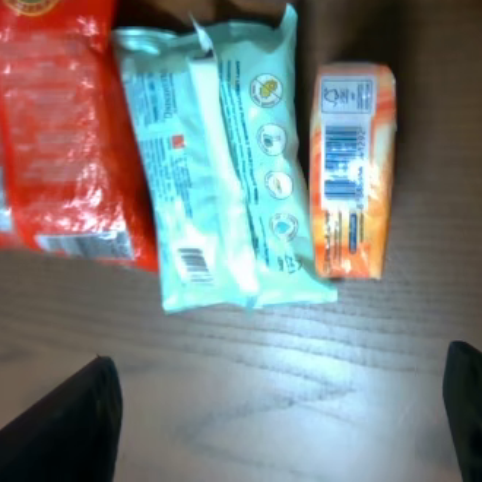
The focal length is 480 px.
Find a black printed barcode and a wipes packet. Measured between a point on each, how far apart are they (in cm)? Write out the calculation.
Black printed barcode: at (343, 138), depth ≈ 15.7 cm
Wipes packet: at (208, 79), depth ≈ 18.7 cm
Difference in the image plane ≈ 5.6 cm
Depth difference = 18.7 − 15.7 = 3.0 cm
Straight-line distance = √(difference in the image plane² + depth difference²) = √(5.6² + 3.0²) = 6.4 cm
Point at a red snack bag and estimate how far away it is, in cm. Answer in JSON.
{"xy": [6, 13], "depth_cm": 18.7}
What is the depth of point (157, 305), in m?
0.254
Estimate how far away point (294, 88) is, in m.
0.207
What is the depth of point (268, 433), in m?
0.261
